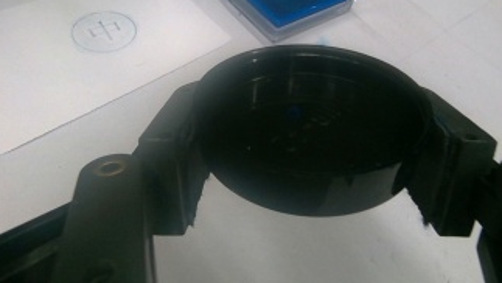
To fit around the round blue imprint, the fingers should spread 39 millimetres.
In the real scene, the round blue imprint at (103, 33) and the black round cap at (310, 128) are separated by 170 millimetres, point to point.
Of the pair the black round cap and the round blue imprint, the one farther out is the round blue imprint.
